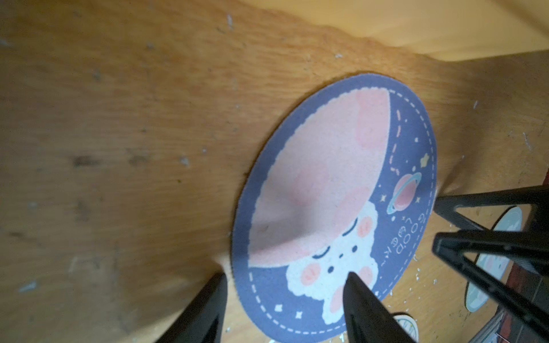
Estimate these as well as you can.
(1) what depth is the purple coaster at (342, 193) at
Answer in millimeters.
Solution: Roughly 116 mm
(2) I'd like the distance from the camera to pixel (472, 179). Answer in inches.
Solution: Roughly 8 in
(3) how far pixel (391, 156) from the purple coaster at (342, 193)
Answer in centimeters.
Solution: Roughly 4 cm
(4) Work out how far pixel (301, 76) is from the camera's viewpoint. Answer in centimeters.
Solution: Roughly 9 cm
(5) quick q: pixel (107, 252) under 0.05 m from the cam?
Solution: No
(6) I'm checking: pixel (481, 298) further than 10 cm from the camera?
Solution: Yes
